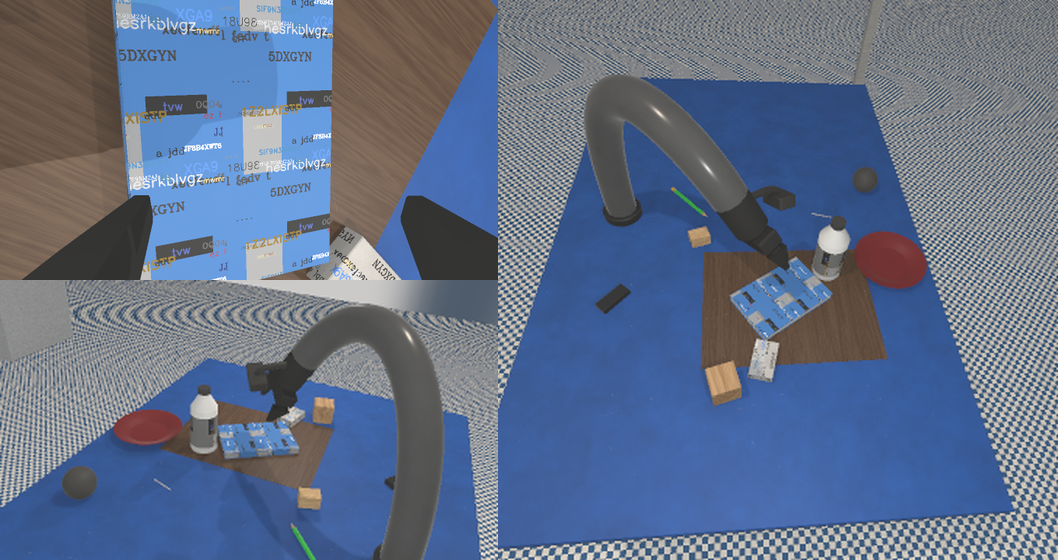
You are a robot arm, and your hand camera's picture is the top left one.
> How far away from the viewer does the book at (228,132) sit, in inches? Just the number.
7.9
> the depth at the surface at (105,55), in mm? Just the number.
186
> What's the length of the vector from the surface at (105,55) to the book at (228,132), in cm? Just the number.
7.7
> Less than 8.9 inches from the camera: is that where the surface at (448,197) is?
nope
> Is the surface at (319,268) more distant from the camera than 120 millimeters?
yep
